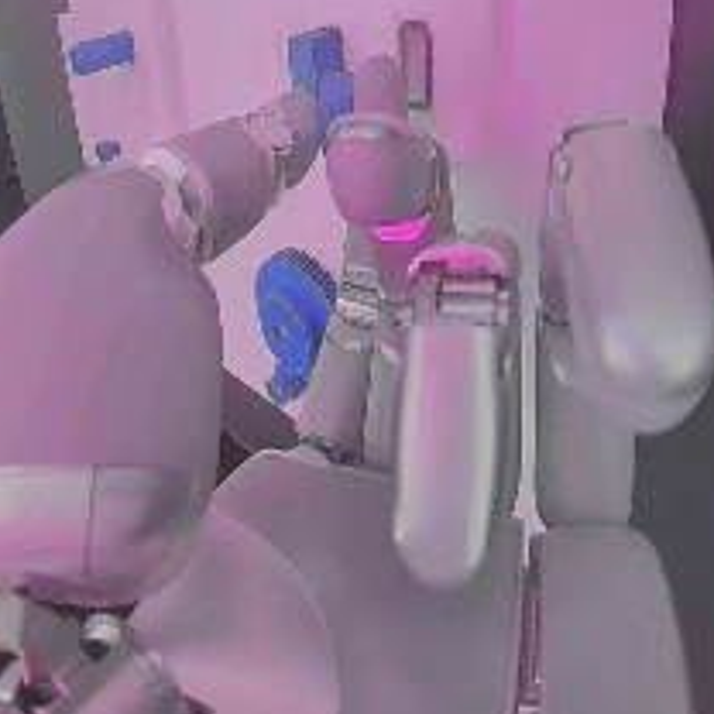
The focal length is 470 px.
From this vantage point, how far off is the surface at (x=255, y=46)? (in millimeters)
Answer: 182 mm.
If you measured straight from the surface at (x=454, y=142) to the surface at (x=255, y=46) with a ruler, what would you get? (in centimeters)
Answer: 9.9 cm.
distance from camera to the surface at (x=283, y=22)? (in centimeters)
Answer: 16.7 cm.
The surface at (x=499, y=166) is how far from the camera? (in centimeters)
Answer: 15.0 cm.
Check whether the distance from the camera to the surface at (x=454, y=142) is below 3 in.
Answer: No.
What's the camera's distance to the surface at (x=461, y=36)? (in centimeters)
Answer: 13.2 cm.
